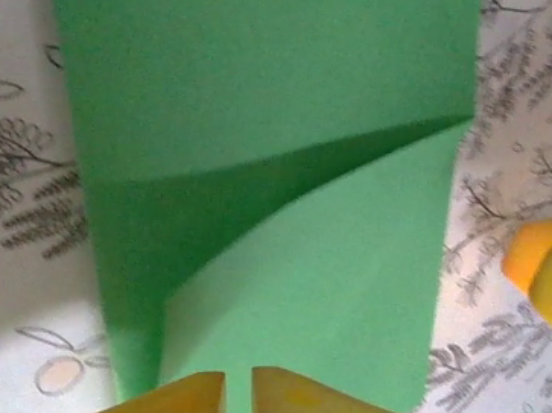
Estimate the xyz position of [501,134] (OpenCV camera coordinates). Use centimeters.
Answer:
(6.0, -2.0, 16.3)

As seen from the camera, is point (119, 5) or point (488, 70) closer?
point (119, 5)

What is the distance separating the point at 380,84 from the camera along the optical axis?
126 mm

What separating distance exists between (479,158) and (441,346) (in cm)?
6.1

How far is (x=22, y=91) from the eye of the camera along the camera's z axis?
0.085 metres

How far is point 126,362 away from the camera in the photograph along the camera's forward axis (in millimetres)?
114

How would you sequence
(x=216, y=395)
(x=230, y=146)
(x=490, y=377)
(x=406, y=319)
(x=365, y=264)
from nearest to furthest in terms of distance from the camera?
(x=216, y=395) → (x=230, y=146) → (x=365, y=264) → (x=406, y=319) → (x=490, y=377)

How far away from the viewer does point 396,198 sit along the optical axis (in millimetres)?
143

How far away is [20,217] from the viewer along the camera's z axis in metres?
0.092

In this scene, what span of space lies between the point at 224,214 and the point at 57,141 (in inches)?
1.39

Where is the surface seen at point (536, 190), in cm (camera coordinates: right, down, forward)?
(7.8, -0.5, 18.5)

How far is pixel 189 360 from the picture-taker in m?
0.120

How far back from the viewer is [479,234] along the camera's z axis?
175 millimetres

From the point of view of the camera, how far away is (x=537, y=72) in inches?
6.39

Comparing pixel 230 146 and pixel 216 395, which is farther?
pixel 230 146

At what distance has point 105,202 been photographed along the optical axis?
0.099 metres

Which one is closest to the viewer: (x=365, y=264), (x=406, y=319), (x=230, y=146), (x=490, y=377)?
(x=230, y=146)

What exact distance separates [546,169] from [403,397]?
0.265 feet

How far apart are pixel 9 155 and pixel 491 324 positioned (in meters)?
0.165

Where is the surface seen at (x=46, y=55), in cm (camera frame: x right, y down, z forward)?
(-3.4, -2.3, 8.5)

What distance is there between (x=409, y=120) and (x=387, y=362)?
0.070 metres

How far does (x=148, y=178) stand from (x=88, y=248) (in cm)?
1.6

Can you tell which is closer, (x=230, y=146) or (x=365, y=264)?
(x=230, y=146)
